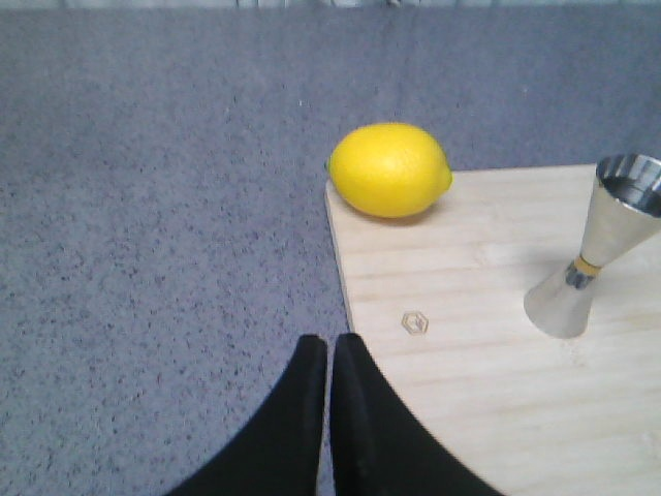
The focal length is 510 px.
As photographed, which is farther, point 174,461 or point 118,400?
point 118,400

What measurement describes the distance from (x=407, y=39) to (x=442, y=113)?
145 mm

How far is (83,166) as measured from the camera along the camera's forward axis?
43.0cm

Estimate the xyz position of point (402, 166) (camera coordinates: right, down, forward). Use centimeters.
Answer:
(4.8, -4.1, 34.4)

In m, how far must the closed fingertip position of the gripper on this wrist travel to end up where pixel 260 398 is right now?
0.207

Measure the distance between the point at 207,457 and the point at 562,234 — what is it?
29.6 centimetres

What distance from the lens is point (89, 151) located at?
44.3cm

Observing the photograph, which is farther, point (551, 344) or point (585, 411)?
point (551, 344)

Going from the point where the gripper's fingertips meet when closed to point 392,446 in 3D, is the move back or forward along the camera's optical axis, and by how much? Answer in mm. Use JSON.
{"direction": "back", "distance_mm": 44}

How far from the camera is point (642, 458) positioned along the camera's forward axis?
283mm

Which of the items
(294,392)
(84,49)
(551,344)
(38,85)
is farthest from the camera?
(84,49)

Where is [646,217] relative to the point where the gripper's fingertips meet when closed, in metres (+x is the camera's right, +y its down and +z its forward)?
(0.151, -0.038, 0.129)

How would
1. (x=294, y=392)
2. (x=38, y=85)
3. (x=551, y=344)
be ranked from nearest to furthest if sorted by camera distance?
(x=294, y=392), (x=551, y=344), (x=38, y=85)

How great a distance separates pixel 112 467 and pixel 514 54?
579 mm

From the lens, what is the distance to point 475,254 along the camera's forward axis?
37.2 centimetres

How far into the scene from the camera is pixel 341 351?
105 mm

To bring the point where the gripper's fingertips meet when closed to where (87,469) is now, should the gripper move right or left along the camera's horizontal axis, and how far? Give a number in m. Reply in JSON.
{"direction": "left", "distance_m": 0.130}

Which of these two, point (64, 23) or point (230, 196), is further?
point (64, 23)

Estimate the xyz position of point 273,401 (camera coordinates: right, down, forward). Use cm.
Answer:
(-1.0, 2.9, 8.5)

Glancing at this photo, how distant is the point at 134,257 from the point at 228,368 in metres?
0.115

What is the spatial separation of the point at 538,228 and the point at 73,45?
50.3 centimetres

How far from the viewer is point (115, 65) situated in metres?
0.532

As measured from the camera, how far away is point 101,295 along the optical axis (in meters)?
0.348

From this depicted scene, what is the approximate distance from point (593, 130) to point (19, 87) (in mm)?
567

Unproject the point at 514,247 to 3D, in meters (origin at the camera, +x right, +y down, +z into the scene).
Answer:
(0.136, 0.015, 0.380)

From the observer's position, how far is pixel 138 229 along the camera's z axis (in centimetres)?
38.8

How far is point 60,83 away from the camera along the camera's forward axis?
50.5 cm
